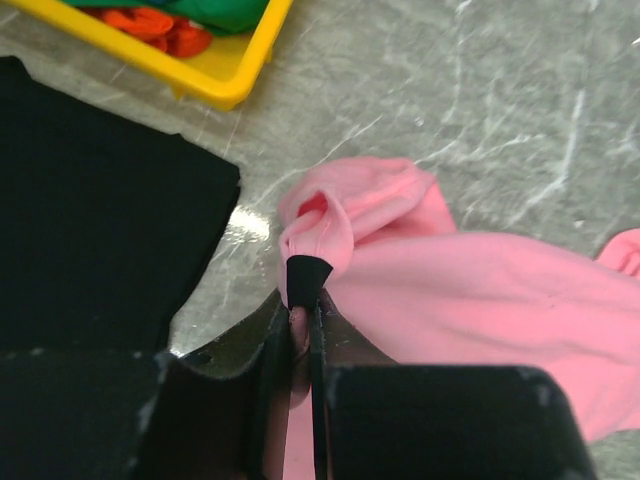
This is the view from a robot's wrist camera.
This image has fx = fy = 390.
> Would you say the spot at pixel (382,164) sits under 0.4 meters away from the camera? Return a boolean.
True
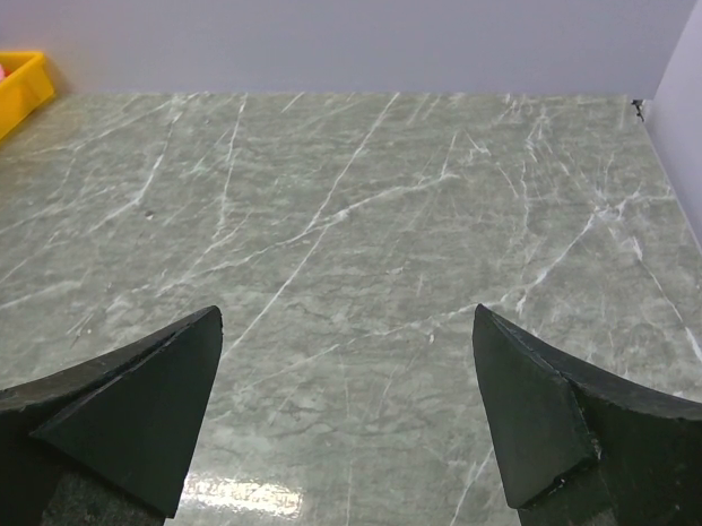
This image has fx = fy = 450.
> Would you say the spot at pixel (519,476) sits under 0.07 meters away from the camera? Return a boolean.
False
